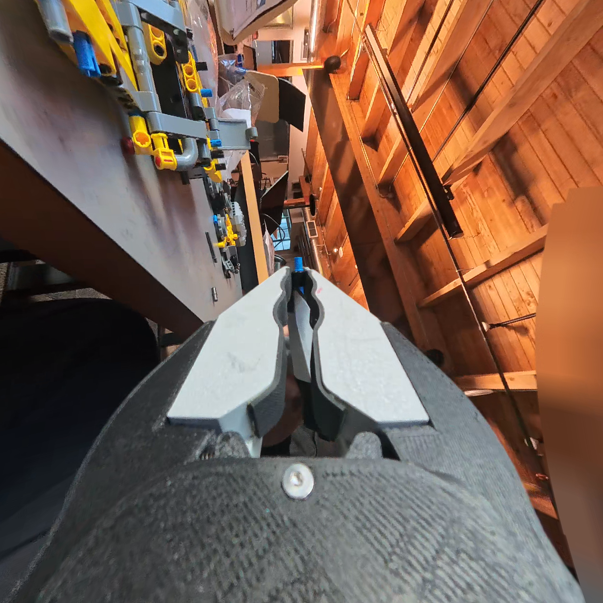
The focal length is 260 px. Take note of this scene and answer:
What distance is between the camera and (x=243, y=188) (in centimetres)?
87.2

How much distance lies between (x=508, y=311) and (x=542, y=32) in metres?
2.61

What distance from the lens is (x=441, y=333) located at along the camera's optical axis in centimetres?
429.6

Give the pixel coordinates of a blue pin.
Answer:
(297, 263)

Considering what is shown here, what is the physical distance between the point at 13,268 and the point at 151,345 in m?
0.89

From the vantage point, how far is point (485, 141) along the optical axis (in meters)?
2.82

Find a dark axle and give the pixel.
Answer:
(210, 245)

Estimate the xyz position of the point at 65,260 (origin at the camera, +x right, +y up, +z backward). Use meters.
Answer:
(-0.097, 0.017, -0.108)

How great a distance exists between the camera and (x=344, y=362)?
8.0 centimetres

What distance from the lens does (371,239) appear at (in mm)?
4752

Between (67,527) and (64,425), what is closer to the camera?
(67,527)

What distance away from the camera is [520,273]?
2.87 m

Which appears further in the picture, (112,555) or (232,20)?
(232,20)

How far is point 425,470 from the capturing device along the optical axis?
5.3 centimetres

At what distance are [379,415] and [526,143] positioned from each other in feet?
12.17

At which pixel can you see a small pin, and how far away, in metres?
(214, 294), 0.293 metres

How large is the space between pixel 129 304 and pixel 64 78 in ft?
0.36

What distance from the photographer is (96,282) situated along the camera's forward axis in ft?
0.42

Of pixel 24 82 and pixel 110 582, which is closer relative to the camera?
pixel 110 582

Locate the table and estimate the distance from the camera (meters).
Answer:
(87, 172), 0.094 meters

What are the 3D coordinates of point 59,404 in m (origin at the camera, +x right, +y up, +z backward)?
(-0.157, -0.067, -0.172)
